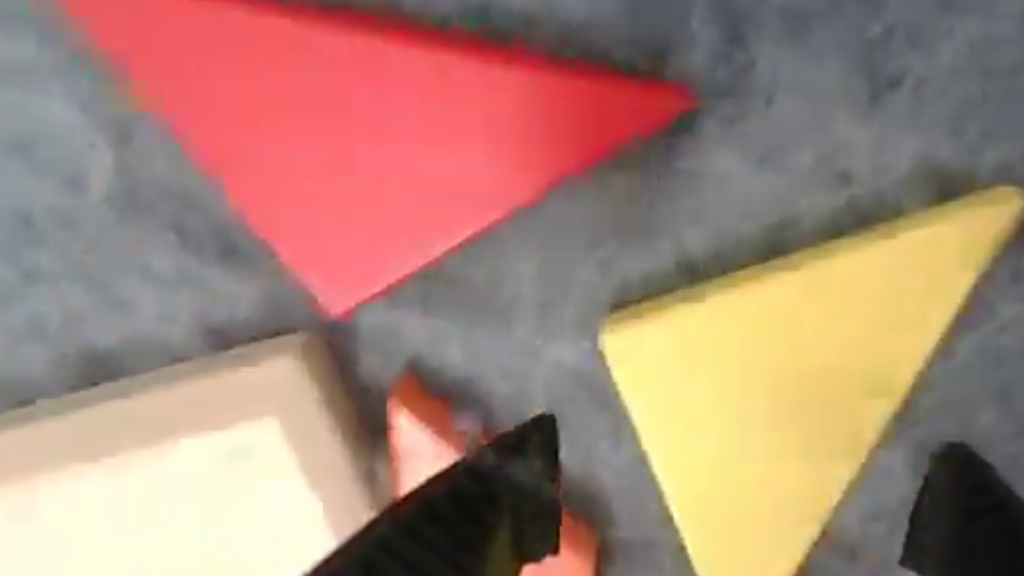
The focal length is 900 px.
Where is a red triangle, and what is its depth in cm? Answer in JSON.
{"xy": [351, 124], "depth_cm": 13.4}
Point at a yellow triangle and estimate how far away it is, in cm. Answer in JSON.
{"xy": [799, 373], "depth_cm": 14.7}
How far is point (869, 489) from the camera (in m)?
0.170
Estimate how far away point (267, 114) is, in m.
0.135
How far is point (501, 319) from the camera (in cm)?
15.8
